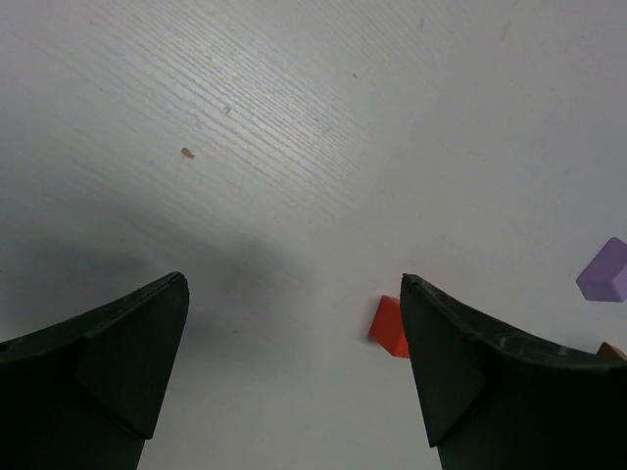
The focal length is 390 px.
(1) To stop the lilac block at x=602, y=283 from being pushed sideways into the red-orange block at x=386, y=332, which side of the lilac block at x=602, y=283 should a stopper go on, left or right, as the camera sees it?
Solution: left
(2) Placing cropped thumbnails of the red-orange block at x=386, y=332 and the lilac block at x=602, y=283 side by side in their original left-to-right order, which would be at the left end, the red-orange block at x=386, y=332 or the lilac block at x=602, y=283?
Solution: the red-orange block
